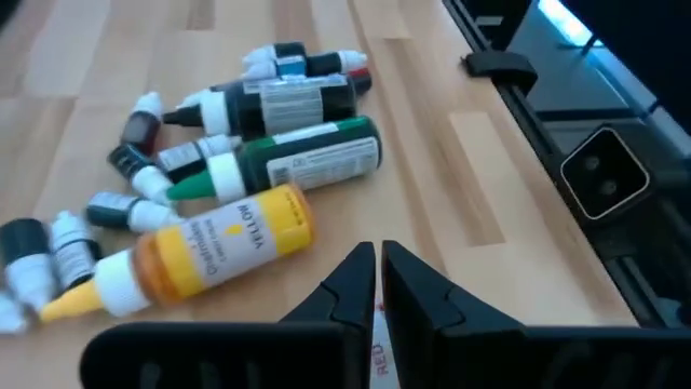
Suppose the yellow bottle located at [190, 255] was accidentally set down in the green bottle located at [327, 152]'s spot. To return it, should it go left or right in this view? left
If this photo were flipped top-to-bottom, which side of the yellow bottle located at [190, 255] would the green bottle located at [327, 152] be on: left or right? right
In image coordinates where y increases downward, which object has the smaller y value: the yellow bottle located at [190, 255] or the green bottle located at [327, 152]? the green bottle
